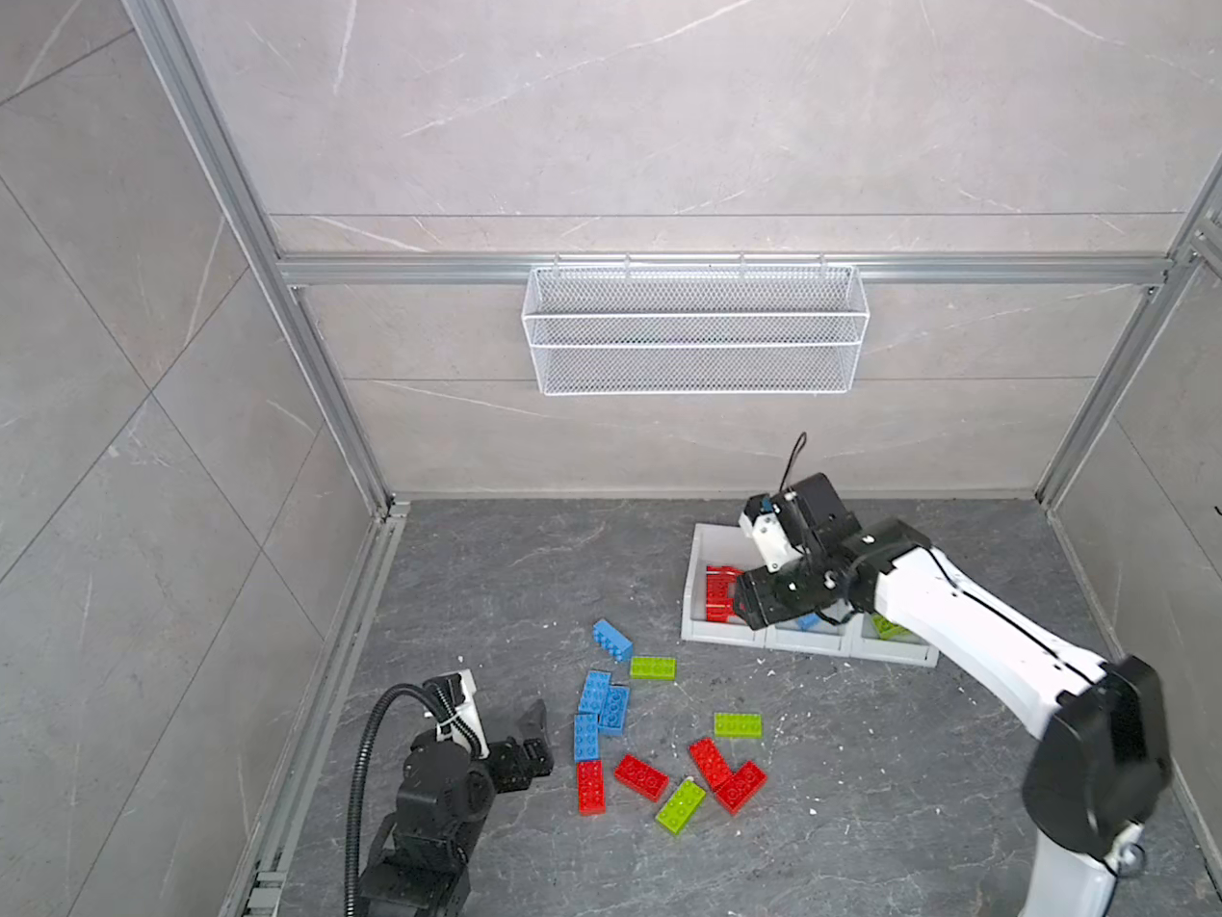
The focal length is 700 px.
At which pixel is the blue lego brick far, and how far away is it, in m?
(616, 643), 1.011 m
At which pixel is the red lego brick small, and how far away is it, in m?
(645, 779), 0.891 m
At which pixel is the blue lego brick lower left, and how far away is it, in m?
(587, 723), 0.939 m
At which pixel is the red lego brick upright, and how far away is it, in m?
(591, 778), 0.894 m
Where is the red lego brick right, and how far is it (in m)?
(741, 785), 0.887 m
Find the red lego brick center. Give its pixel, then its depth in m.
(706, 754), 0.911 m
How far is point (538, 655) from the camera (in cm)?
103.1
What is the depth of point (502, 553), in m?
1.159
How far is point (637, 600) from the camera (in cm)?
109.3
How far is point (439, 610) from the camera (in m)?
1.083
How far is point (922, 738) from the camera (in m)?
0.953
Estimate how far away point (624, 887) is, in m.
0.828
